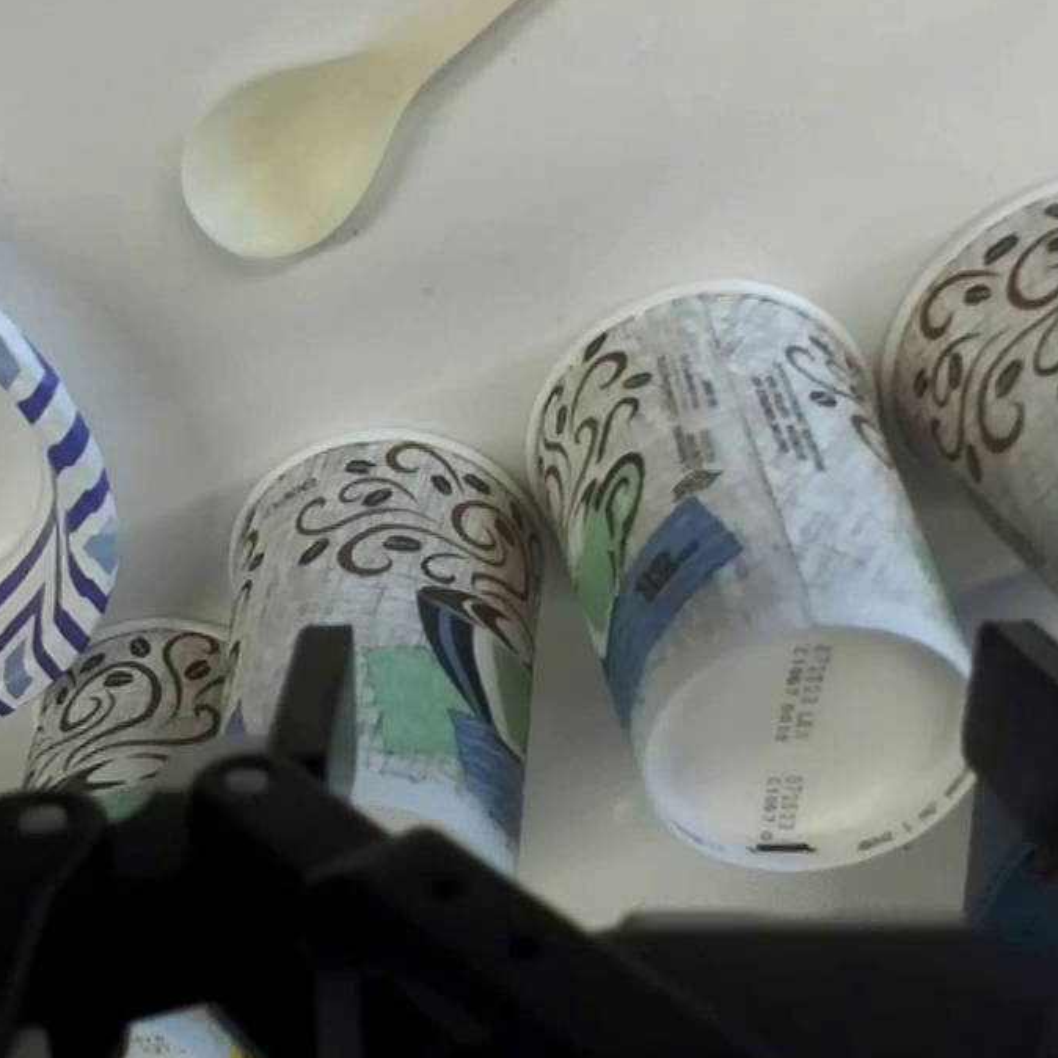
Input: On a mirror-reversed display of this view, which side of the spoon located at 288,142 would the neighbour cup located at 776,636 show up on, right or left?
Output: left
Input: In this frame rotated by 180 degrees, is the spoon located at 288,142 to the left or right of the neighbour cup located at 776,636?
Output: right
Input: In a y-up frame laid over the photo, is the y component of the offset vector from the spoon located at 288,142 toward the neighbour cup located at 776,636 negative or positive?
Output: negative
